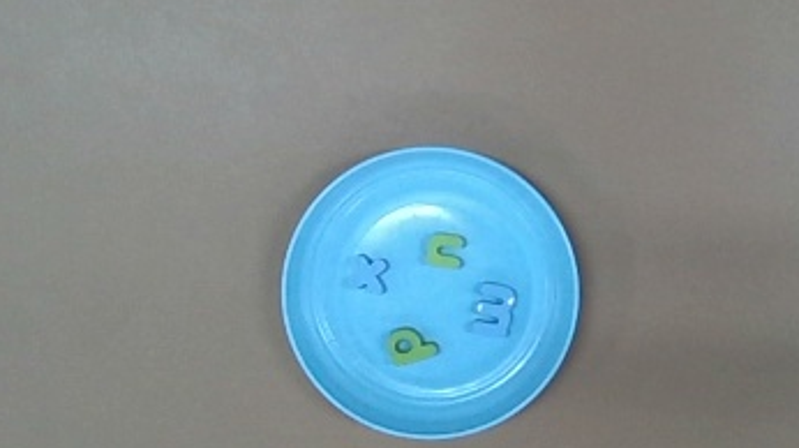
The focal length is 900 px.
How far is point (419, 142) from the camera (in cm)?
61.9
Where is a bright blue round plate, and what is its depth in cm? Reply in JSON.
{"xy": [430, 271], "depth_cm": 62.2}
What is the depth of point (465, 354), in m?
0.63
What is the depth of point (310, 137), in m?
0.62
